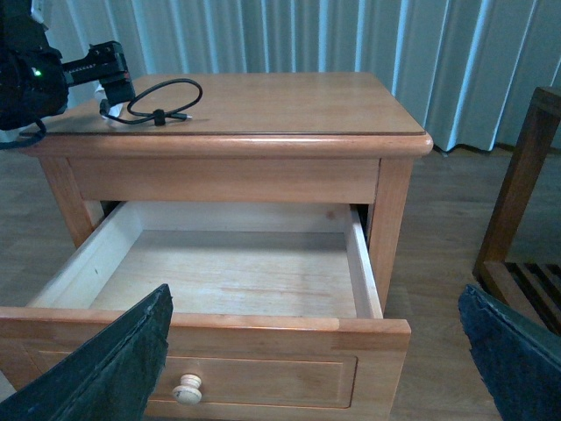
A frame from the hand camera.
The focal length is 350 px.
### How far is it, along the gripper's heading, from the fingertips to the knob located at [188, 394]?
Around 4.0 inches

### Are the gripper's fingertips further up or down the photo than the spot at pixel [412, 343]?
Up

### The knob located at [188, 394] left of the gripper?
Yes

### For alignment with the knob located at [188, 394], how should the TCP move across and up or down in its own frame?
Left by 3.4 inches, then down by 8.2 inches

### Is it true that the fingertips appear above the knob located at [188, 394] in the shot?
Yes

